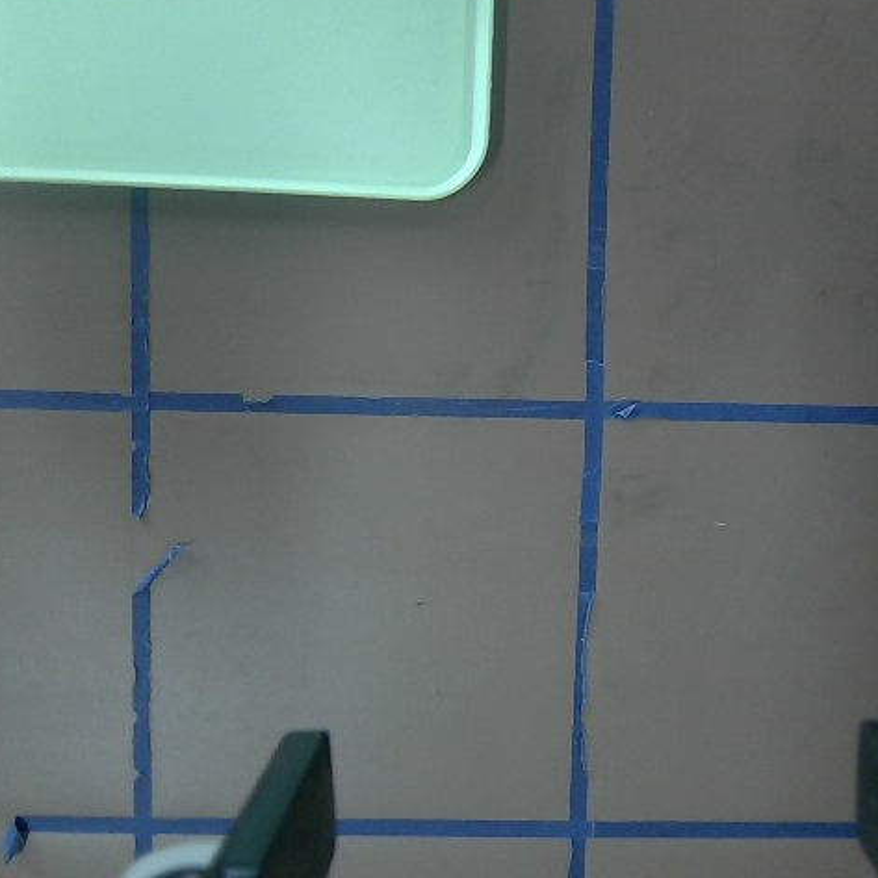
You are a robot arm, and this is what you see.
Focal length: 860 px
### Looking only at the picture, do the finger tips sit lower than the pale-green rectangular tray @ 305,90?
Yes.

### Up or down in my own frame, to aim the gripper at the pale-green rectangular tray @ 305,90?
Up.

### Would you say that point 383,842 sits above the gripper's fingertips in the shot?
No.

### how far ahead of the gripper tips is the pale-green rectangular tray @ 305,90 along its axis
Approximately 30.7 cm.

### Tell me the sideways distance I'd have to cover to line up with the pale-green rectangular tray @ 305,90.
Left 12.9 cm.

